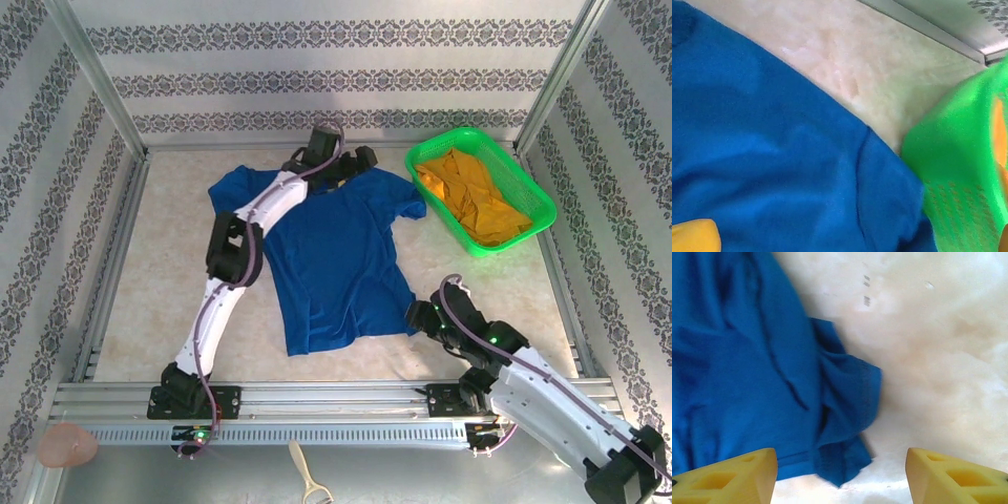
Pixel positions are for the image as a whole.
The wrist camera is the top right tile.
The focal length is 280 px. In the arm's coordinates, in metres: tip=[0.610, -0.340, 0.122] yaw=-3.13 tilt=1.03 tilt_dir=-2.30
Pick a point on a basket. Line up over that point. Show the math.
Basket: at (955, 195)
Where the gripper would land: (736, 220)
Gap right in the image ~ 0.151 m
Gap up in the image ~ 0.015 m
Image right, in the arm's axes = (cos(yaw), sin(yaw)) = (cos(-3.13), sin(-3.13)) = (-1.000, -0.012)
Image up, in the arm's axes = (-sin(yaw), cos(yaw)) = (0.012, -1.000)
Move = gap right * image right + gap up * image up = 0.151 * (-1.000, -0.012) + 0.015 * (0.012, -1.000) = (-0.151, -0.017) m
Target = tip + move = (0.610, -0.340) + (-0.151, -0.017) = (0.459, -0.357) m
Length of the move = sqrt((-0.151)**2 + (-0.017)**2) = 0.152 m
Lined up to begin with (within 0.02 m)? 0.152 >= 0.02, so no
